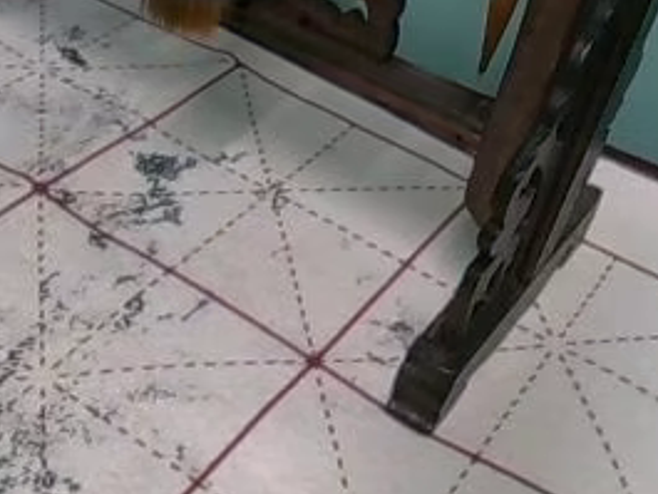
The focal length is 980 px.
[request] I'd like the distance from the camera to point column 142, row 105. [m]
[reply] That's 0.332 m.
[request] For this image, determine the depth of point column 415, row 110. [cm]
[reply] It's about 25.7 cm away.
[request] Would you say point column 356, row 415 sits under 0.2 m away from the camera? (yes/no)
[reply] no
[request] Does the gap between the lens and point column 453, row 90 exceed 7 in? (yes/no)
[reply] yes
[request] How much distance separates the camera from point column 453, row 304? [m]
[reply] The depth is 0.234 m.
